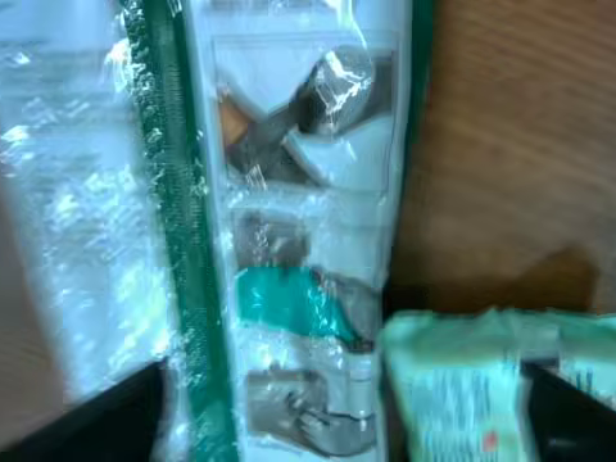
<question>Is the package at x=454, y=354 within a radius of 2 cm around the gripper fingertips? Reply YES or NO.</question>
<answer>NO</answer>
